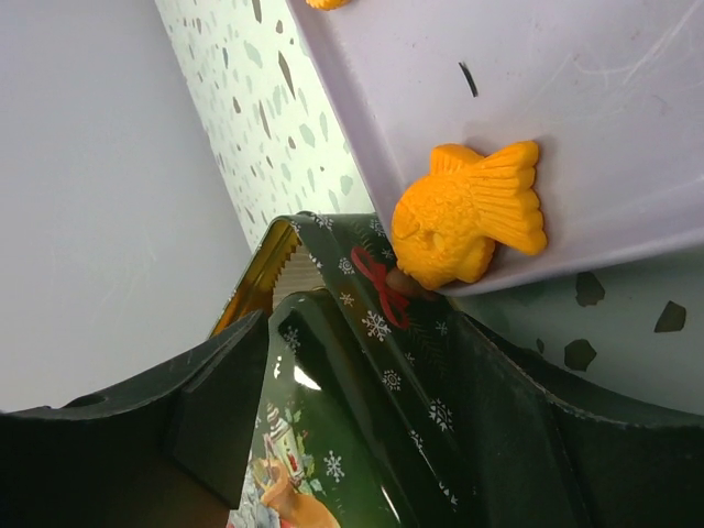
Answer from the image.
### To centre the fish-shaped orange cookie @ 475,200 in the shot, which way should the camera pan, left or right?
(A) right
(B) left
A

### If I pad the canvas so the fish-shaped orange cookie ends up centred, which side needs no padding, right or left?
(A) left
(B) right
A

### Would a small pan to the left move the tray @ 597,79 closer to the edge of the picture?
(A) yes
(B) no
A

